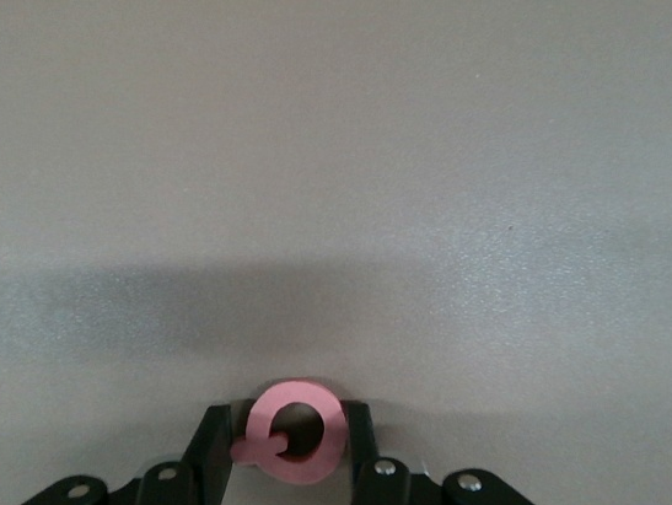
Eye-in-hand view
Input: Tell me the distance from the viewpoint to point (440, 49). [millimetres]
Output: 170 millimeters
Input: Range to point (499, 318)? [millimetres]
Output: 160 millimeters
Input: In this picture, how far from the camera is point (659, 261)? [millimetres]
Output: 160 millimeters
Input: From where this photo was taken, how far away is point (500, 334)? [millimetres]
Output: 160 millimeters
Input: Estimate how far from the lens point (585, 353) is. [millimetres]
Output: 158 millimeters
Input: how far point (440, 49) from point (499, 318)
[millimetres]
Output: 96 millimeters
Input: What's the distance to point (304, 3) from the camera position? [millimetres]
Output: 173 millimeters
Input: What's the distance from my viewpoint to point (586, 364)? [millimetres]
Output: 158 millimeters
